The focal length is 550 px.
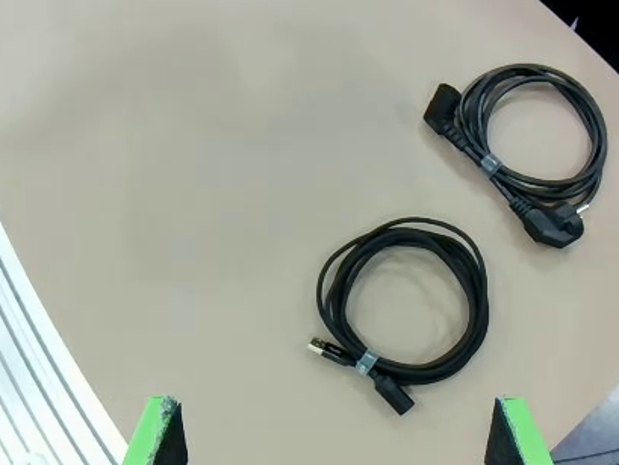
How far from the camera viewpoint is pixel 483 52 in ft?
1.694

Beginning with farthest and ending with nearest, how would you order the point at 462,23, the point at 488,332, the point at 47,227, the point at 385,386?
the point at 462,23 > the point at 47,227 > the point at 488,332 > the point at 385,386

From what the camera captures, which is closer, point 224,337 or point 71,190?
point 224,337

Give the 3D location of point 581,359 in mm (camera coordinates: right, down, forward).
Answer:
(232, 105, 414)

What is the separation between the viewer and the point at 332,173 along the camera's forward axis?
480 mm

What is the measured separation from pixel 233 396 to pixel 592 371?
30.4 centimetres

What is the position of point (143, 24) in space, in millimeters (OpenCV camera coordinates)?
(-182, -230, 552)

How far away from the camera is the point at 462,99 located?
0.489m

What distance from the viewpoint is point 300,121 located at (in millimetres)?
498

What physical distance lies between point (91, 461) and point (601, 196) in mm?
605

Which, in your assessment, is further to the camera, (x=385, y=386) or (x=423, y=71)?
(x=423, y=71)

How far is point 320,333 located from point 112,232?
0.685 feet

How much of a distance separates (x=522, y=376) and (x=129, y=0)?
1.852 feet

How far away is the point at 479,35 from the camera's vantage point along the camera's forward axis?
1.716 feet

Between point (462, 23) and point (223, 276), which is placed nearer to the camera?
point (223, 276)

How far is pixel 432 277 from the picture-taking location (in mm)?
444

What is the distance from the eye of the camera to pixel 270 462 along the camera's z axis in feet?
1.319

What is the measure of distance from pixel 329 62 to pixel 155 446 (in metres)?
0.465

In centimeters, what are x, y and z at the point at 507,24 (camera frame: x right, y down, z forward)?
(20.9, -22.4, 52.7)

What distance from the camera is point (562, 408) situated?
40.2cm

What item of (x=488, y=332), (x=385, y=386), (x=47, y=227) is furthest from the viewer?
(x=47, y=227)

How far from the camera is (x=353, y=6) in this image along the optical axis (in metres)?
0.542

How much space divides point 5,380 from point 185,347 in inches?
12.55
